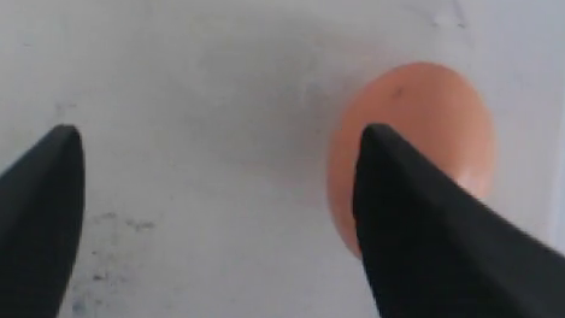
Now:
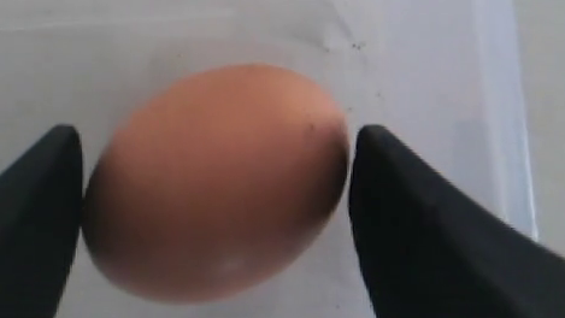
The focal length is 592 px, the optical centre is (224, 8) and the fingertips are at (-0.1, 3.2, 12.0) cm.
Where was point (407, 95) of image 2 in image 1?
[495, 70]
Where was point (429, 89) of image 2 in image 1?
[514, 69]
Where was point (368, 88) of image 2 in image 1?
[464, 59]
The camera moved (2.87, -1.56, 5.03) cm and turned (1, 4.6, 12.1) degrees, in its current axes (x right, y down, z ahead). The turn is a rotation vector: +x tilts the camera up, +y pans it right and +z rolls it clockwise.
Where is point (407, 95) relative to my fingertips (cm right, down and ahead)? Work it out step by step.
Match in image 1: (495, 70)
Lens distortion: small
Without the rotation = (495, 70) rotated by (-1, -4.6, -12.1) degrees = (448, 27)
Parallax in y = 27 - 95 = -68 px
Pixels from centre = 27 - 8 = 19 px
Depth = (focal length × move down - pixels from centre × move ahead) / parallax = (592 × (-1.56) - 19 × 5.03) / (-68) = (-923.52 - 95.57) / (-68) = -1019.09 / (-68) = 15.0 cm
Right of the camera = (x - centre x) × depth / focal length = (407 - 224) × 15.0 / 592 = 4.6 cm
Down from the camera = (y - centre y) × depth / focal length = (95 - 8) × 15.0 / 592 = 2.2 cm
Offset = (right, down, depth) - fingertips = (4.6, 2.2, 15.0) - (-0.1, 3.2, 12.0) = (4.7, -1.0, 3.0) cm
Would the fingertips close on that exact spot? no
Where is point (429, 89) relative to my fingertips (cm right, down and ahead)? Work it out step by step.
Match in image 1: (514, 69)
Lens distortion: small
Without the rotation = (514, 69) rotated by (-1, -4.6, -12.1) degrees = (465, 22)
Parallax in y = 22 - 89 = -67 px
Pixels from centre = 22 - 8 = 14 px
Depth = (focal length × move down - pixels from centre × move ahead) / parallax = (592 × (-1.56) - 14 × 5.03) / (-67) = (-923.52 - 70.42) / (-67) = -993.94 / (-67) = 14.8 cm
Right of the camera = (x - centre x) × depth / focal length = (429 - 224) × 14.8 / 592 = 5.1 cm
Down from the camera = (y - centre y) × depth / focal length = (89 - 8) × 14.8 / 592 = 2.0 cm
Offset = (right, down, depth) - fingertips = (5.1, 2.0, 14.8) - (-0.1, 3.2, 12.0) = (5.2, -1.2, 2.8) cm
Would the fingertips close on that exact spot? no
